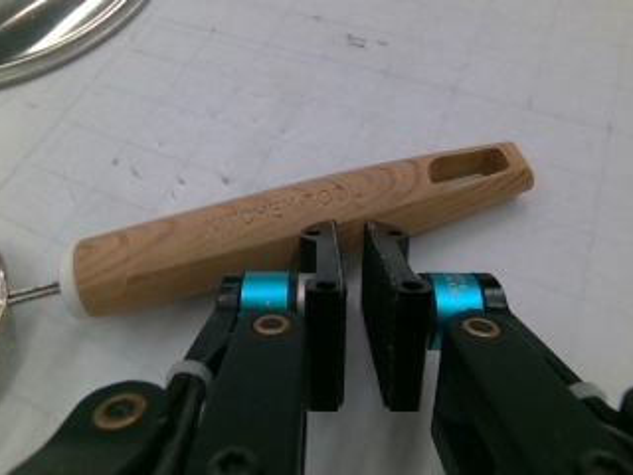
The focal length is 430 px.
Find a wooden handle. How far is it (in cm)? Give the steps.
Position in the image: (161, 262)
Opposite edges: (73, 284), (527, 164)
Size in pixels = sqrt((527 - 73)^2 + (284 - 164)^2) = 470 px
Physical size ≈ 11.3 cm
Distance from the camera = focal length * physical size / size in pixels = 430 * 11.3 / 470 = 10.3 cm
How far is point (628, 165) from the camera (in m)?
0.127
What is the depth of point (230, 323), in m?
0.073
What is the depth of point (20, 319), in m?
0.118
